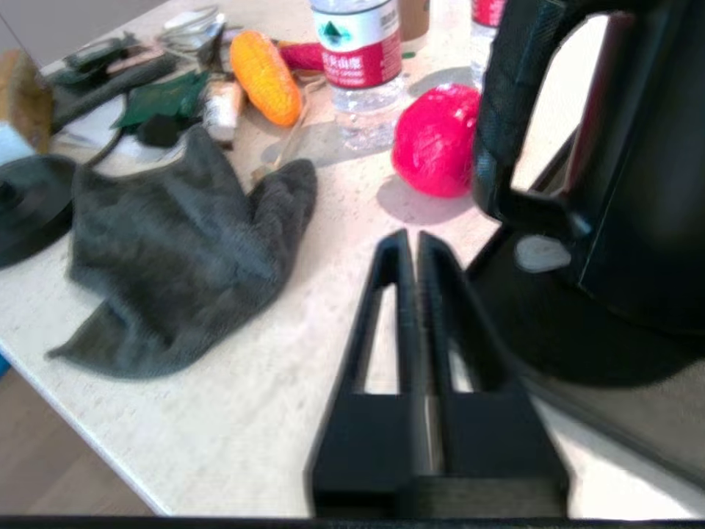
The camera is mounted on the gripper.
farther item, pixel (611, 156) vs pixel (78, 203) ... Pixel (78, 203)
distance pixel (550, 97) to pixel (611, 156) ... 9 inches
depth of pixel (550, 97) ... 17 inches
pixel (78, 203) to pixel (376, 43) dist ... 11 inches
